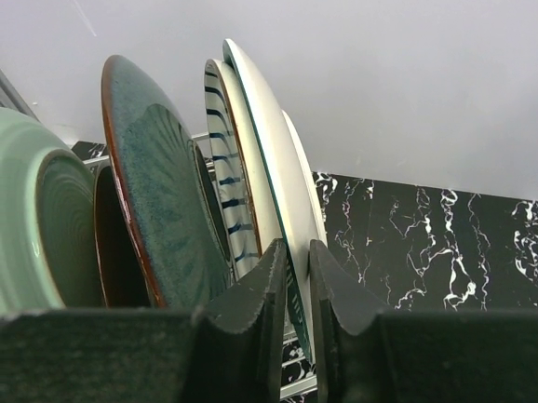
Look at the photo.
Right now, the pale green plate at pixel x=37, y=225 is 5.6in from the gripper tips.
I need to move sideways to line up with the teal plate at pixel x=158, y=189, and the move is 2.5in left.
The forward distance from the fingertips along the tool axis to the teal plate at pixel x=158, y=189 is 1.2in.
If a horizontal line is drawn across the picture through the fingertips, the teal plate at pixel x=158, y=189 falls above it.
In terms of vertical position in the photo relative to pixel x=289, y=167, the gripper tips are further down.
